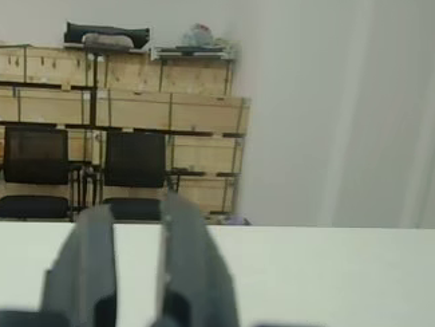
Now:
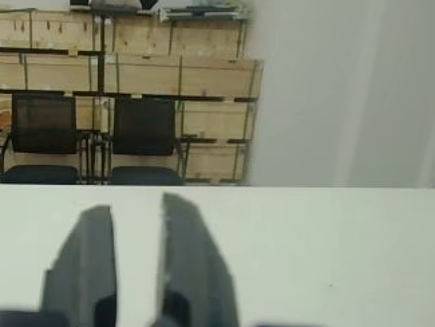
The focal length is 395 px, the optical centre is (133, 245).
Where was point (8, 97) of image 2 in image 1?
[1, 128]
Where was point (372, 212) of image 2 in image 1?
[367, 254]
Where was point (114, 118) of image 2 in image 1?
[105, 151]
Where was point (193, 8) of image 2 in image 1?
[182, 48]
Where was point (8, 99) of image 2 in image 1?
[1, 131]
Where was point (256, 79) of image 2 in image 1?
[243, 116]
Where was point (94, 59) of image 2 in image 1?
[86, 94]
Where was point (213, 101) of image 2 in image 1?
[202, 136]
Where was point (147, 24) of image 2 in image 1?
[139, 62]
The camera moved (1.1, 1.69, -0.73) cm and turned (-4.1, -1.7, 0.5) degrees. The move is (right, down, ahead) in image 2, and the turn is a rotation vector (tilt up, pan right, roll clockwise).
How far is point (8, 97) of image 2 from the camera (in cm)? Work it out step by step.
In image 1: (1, 128)
Lens distortion: small
Without the rotation = (1, 128) rotated by (4.1, 1.7, -0.5) degrees = (10, 99)
Shift in x = 10 - 8 = 2 px, too small to triangulate
Estimated depth ~ 256.2 cm
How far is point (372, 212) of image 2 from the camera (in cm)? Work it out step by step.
In image 1: (367, 254)
Lens distortion: small
Without the rotation = (367, 254) rotated by (4.1, 1.7, -0.5) degrees = (383, 223)
Shift in x = 383 - 372 = 11 px
Pixels from centre = 383 - 133 = 250 px
Depth = (focal length * move right - pixels from centre * move ahead) / shift = (395 * 1.1 - 250 * (-0.73)) / 11 = (434.5 - (-182.5)) / 11 = 617 / 11 = 56.1 cm
